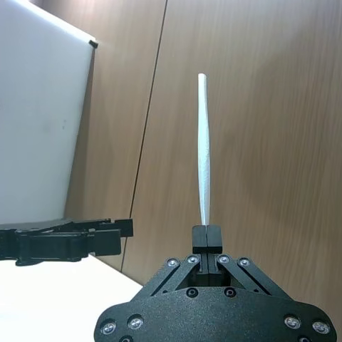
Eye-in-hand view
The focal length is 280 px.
Q: Where along the depth axis is the point at (233,107), counting from the camera (centimetres)? Use a full sentence.
A: From the lens, the point at (233,107) is about 54.8 cm away.
Q: Tell me if the point at (291,213) is beyond 20 cm from the camera. Write 1 for yes and 0 for no.
A: 1
Q: Along the camera's depth axis, how much farther is the point at (115,16) than the point at (328,291) (centimetres)? Use a full sentence.
A: Along the depth axis, the point at (115,16) lies beyond the point at (328,291) by 51.6 cm.
Q: How far apart are the point at (119,87) and the point at (233,107) in real space, point to point (centimetres)? Use a full sentence.
A: A straight line from the point at (119,87) to the point at (233,107) would be 43.0 cm long.
Q: How far does the camera sit from the point at (212,72) (centimetres)? Use a full sentence.
A: Seen from the camera, the point at (212,72) lies at a depth of 59.6 cm.
Q: how much further back is the point at (119,87) compared to the point at (304,100)
Measure in centimetres. Use a full sentence.
A: Depth-wise, the point at (119,87) exceeds the point at (304,100) by 40.4 cm.
